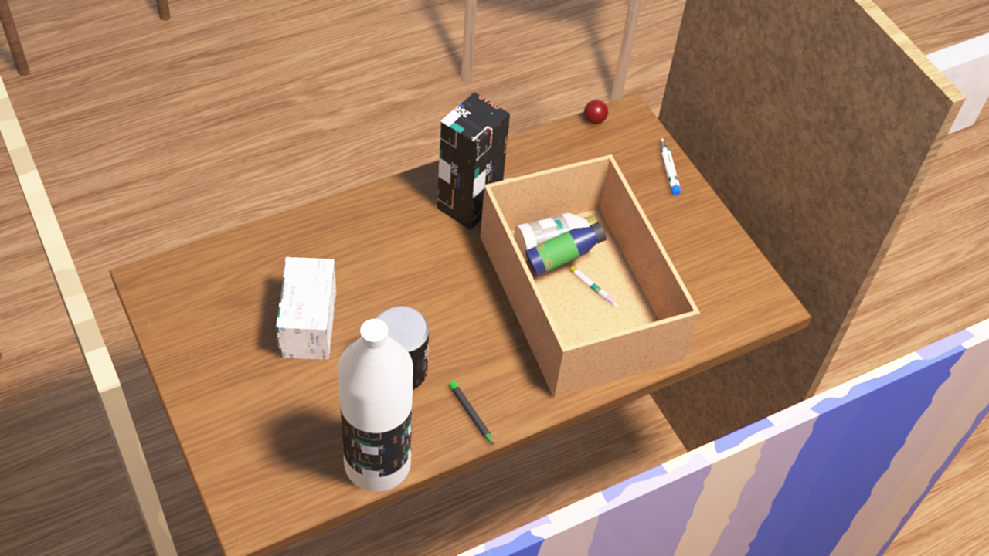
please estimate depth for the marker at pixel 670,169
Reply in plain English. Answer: The range from the camera to the marker at pixel 670,169 is 2.00 meters.
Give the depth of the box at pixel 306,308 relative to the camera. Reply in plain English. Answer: From the lens, the box at pixel 306,308 is about 1.72 meters away.
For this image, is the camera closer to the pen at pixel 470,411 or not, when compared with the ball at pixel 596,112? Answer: yes
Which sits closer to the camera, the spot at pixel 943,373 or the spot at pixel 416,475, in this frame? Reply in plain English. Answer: Measured from the camera, the closer of the spot at pixel 943,373 and the spot at pixel 416,475 is the spot at pixel 943,373.
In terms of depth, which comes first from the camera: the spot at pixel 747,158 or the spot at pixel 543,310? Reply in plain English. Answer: The spot at pixel 747,158 and the spot at pixel 543,310 differ in depth, and the closer of them is the spot at pixel 543,310.
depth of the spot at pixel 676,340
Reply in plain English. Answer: Measured from the camera, the spot at pixel 676,340 is 1.74 meters away.
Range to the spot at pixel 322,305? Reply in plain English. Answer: From the lens, the spot at pixel 322,305 is about 1.72 meters away.
